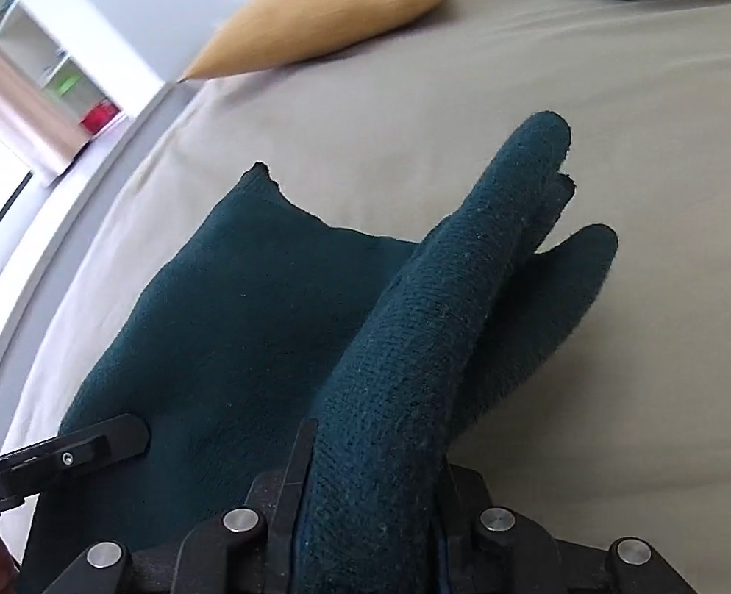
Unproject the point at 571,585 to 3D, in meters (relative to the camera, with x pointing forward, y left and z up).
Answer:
(0.060, -0.035, -0.048)

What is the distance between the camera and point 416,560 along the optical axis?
0.228ft

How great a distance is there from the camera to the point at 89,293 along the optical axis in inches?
23.00

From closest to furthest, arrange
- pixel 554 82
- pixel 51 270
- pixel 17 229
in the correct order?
pixel 554 82
pixel 51 270
pixel 17 229

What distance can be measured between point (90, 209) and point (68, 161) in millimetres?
867

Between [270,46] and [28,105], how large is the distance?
1934mm

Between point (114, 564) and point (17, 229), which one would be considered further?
point (17, 229)

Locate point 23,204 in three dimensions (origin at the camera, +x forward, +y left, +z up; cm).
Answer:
(178.2, 170.7, 49.1)

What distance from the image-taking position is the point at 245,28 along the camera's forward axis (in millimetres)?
550

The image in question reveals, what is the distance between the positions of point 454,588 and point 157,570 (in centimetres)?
5.2

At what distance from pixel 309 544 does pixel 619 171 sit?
0.949 feet

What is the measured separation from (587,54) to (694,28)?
0.391 feet

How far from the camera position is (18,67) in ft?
5.037

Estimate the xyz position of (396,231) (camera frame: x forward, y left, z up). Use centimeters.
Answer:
(33.1, -2.2, 4.8)

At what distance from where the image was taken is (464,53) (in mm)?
447

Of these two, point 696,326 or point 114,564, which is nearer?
point 114,564

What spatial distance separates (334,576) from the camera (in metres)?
0.066

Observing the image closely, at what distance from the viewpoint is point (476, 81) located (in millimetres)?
403

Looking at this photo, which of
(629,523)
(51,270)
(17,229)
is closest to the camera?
(629,523)

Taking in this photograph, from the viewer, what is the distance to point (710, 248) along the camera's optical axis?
0.200m

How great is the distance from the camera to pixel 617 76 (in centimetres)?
31.3

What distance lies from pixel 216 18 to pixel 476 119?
5.871ft

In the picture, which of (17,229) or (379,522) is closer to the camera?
(379,522)
